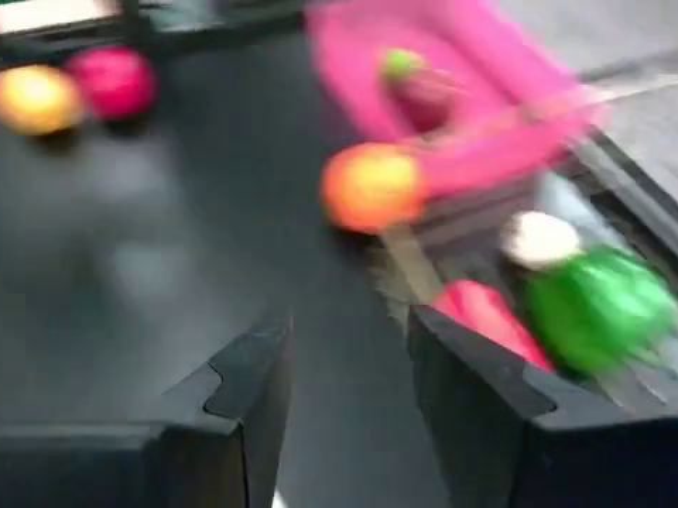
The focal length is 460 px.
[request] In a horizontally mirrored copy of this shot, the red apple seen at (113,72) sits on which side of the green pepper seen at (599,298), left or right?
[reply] right
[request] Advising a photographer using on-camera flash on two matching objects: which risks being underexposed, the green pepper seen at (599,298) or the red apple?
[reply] the red apple
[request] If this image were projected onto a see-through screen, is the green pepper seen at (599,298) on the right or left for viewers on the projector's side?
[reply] right
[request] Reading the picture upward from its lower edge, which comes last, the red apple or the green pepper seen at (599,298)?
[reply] the red apple
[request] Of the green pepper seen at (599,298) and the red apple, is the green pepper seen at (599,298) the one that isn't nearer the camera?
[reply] no
